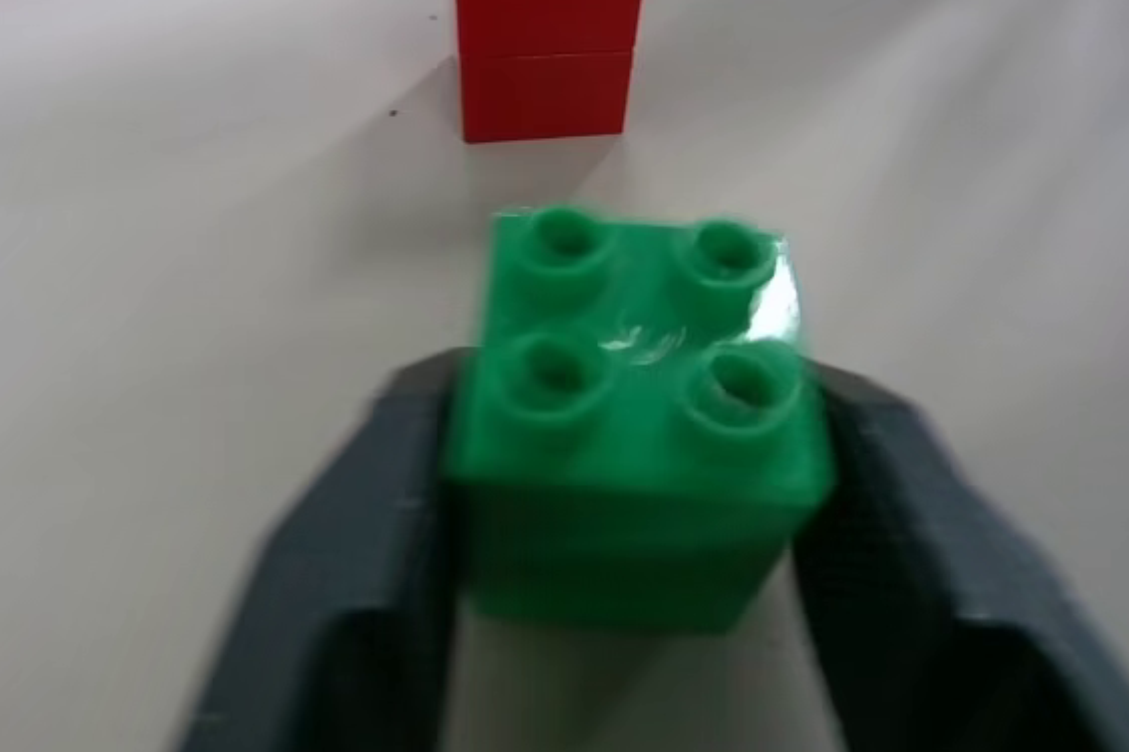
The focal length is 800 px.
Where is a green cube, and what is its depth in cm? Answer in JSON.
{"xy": [638, 464], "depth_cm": 7.1}
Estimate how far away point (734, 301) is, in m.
0.079
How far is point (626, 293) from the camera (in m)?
0.084
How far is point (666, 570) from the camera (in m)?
0.081
